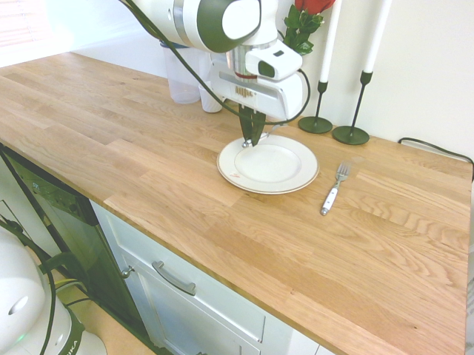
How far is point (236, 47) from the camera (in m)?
0.46
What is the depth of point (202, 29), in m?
0.36
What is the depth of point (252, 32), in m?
0.40
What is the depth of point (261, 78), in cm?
47.6
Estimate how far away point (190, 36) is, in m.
0.39
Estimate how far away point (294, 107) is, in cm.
48.8
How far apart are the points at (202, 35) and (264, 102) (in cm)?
18.1
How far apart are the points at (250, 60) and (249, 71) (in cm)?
1.8
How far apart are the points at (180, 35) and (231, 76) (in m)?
0.16
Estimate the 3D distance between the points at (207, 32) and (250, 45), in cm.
10.5
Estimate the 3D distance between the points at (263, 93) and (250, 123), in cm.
9.6
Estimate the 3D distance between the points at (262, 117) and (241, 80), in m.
0.08
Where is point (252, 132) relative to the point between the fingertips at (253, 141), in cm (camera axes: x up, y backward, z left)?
1.5, 2.9, 0.5
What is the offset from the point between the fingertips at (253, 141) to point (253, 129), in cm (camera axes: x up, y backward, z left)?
1.9, 3.7, 0.2
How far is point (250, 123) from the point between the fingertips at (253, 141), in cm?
4.6
